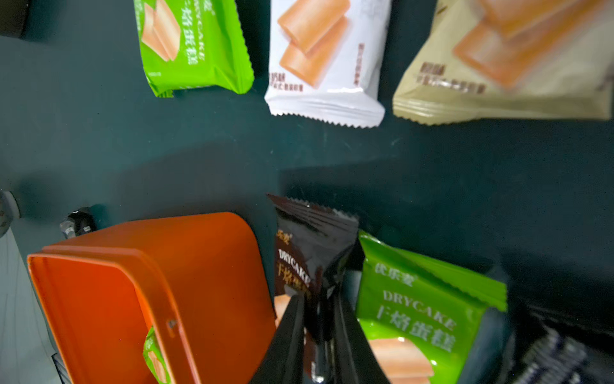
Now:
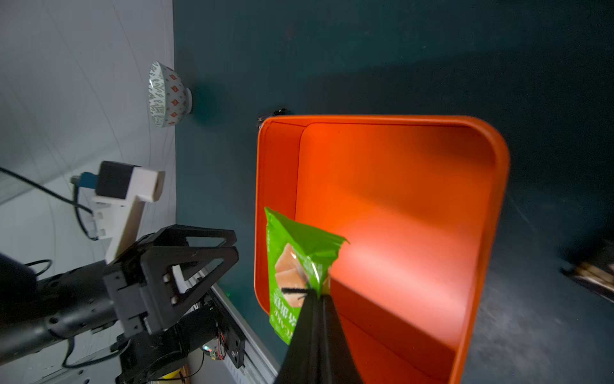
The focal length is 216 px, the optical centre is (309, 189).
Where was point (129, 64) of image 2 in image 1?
out of view
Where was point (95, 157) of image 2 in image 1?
out of view
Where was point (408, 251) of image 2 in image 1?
hidden
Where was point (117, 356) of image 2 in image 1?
out of view
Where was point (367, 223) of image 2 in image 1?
hidden
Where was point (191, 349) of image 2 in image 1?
out of view
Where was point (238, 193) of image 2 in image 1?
hidden
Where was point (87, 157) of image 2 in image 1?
out of view
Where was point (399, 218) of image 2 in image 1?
hidden
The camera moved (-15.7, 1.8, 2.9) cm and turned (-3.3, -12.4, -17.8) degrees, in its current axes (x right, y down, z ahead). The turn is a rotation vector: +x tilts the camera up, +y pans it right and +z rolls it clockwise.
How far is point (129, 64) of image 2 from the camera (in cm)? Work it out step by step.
Same point in image 1: out of view, so can't triangulate
Depth by eye ≈ 46.7 cm
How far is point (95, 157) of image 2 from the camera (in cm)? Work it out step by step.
Same point in image 1: out of view, so can't triangulate
Depth by eye ≈ 46.3 cm
